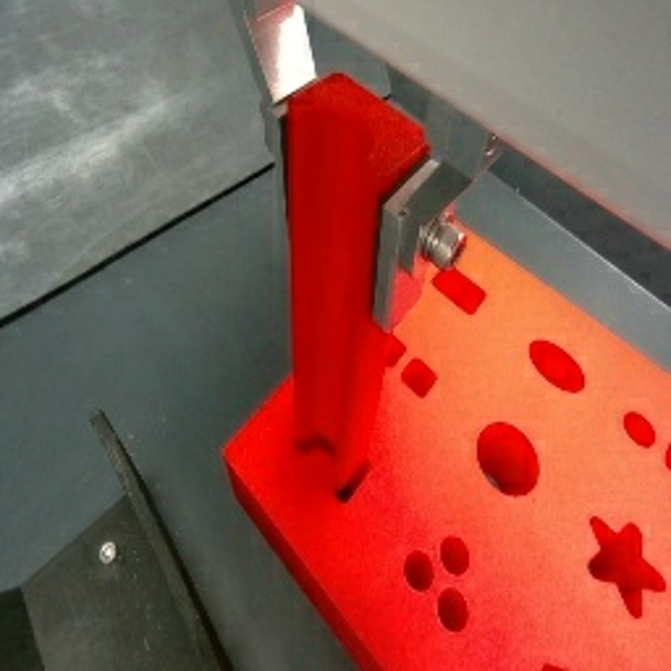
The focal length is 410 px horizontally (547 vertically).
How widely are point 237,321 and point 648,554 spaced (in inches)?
11.55

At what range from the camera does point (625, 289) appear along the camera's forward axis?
372mm

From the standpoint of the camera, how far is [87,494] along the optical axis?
0.888 feet

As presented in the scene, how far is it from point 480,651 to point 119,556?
8.11 inches

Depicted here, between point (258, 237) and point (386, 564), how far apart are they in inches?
10.30

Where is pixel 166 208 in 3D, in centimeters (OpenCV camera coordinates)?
(-15.4, -9.1, 38.7)

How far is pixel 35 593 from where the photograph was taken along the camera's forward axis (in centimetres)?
23.5

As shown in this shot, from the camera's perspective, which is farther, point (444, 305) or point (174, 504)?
point (444, 305)

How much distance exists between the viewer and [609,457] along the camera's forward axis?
0.239m

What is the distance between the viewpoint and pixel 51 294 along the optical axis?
350 millimetres

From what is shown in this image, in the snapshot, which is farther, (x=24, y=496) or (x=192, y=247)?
(x=192, y=247)

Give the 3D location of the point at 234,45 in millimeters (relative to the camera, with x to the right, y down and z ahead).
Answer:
(-97, -226, 421)

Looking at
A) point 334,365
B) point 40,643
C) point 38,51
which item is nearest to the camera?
point 334,365

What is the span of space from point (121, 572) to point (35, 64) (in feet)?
1.054

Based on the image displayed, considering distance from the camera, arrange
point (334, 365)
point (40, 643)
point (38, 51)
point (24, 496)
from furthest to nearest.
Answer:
point (38, 51) → point (24, 496) → point (40, 643) → point (334, 365)

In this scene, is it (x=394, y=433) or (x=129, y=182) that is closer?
(x=394, y=433)

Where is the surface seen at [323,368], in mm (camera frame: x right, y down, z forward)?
(-2, 11, 175)

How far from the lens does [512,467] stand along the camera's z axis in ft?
0.850

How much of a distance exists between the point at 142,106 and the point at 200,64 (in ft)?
0.221

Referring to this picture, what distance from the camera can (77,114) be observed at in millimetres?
355

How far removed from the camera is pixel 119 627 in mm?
228

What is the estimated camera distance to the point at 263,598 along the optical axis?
244 mm

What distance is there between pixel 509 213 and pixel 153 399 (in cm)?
36.2
